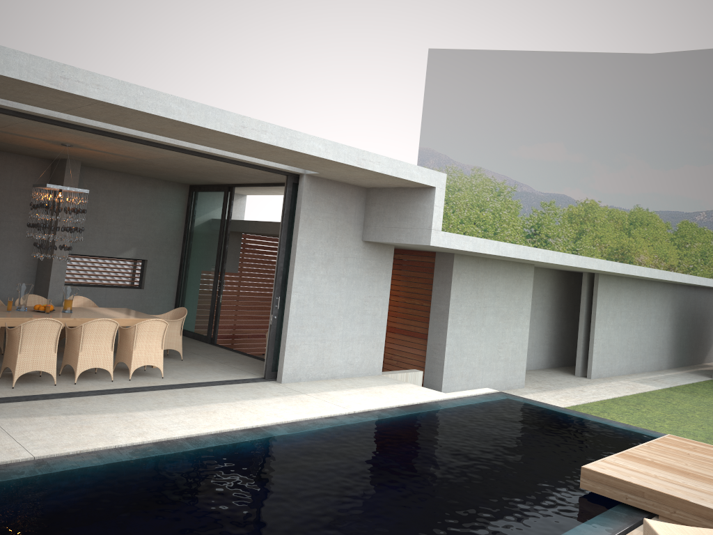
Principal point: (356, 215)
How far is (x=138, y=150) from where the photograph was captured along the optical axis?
909cm

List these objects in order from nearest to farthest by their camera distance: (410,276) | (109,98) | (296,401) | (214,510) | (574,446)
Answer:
1. (214,510)
2. (109,98)
3. (574,446)
4. (296,401)
5. (410,276)

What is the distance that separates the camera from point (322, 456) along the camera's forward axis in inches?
246

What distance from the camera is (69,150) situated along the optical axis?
9906mm

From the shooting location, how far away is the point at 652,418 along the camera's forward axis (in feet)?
42.1

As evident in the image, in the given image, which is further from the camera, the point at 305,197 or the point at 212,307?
the point at 212,307

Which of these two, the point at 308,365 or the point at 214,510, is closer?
the point at 214,510

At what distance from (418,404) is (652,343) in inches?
582

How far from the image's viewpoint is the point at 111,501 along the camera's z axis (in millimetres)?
4690

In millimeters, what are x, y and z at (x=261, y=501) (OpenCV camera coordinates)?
(-767, 2307, 4964)

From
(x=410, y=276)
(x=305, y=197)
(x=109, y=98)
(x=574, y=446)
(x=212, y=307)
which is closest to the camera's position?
(x=109, y=98)

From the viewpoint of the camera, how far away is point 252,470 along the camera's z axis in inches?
222

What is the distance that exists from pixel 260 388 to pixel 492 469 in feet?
12.5

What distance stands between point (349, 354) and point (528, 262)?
563 cm

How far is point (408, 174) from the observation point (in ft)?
30.1

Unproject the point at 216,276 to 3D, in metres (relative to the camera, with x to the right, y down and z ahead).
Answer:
(-2.83, 1.24, 12.45)

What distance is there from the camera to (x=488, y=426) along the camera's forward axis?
818cm

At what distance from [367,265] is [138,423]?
503 centimetres

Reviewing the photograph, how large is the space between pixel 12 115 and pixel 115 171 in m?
5.38

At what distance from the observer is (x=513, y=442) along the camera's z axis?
752cm

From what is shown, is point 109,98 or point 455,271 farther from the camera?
point 455,271

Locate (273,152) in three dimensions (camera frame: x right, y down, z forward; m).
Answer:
(-1.06, -0.82, 7.90)

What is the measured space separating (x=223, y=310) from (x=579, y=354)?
10150 mm
